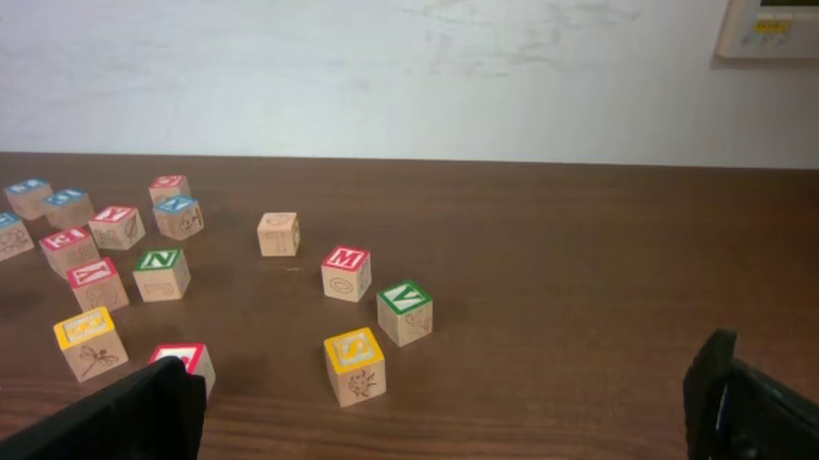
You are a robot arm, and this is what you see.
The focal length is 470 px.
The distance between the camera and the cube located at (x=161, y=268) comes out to 36.7 centimetres.
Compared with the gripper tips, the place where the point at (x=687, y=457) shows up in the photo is lower.
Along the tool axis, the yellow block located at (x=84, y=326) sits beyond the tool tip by 17.7 centimetres.
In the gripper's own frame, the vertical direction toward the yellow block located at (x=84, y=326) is down.
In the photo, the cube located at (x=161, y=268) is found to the left of the gripper.
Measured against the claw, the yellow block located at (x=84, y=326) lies left.
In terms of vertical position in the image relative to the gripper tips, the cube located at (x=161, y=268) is further up.
